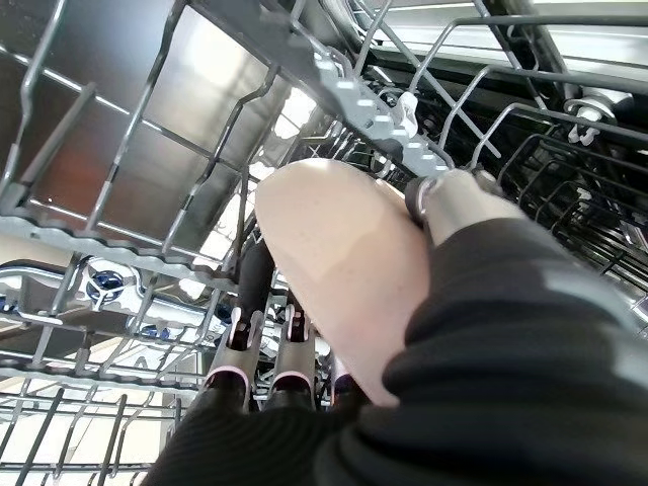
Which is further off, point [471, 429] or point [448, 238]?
point [448, 238]
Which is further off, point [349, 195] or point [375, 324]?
point [349, 195]
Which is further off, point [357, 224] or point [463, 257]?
point [357, 224]
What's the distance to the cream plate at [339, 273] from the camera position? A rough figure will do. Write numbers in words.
eight centimetres
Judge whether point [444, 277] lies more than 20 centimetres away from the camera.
no
